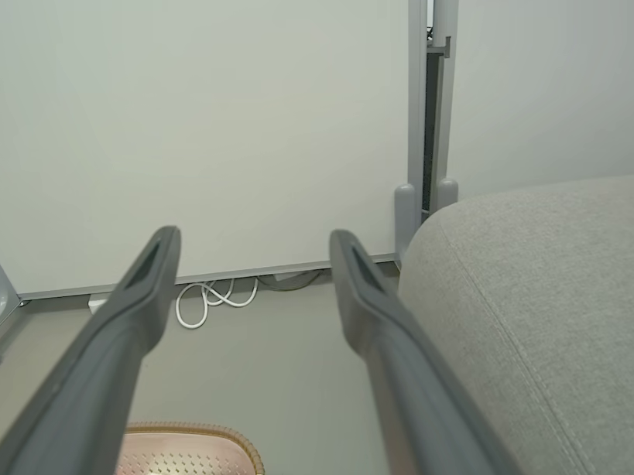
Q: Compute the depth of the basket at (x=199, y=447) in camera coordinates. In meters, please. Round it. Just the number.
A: 0.47
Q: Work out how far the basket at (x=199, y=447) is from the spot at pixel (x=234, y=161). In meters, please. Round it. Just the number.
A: 0.49
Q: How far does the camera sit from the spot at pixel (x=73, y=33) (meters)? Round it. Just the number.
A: 0.57
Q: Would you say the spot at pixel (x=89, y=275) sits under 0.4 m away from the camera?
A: No
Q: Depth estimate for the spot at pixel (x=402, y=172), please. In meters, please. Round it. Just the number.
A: 0.77
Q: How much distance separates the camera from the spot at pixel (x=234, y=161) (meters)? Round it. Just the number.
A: 0.72
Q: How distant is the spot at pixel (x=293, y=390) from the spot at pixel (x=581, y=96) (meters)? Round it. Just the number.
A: 0.73
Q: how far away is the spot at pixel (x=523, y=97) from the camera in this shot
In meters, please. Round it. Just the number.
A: 0.71
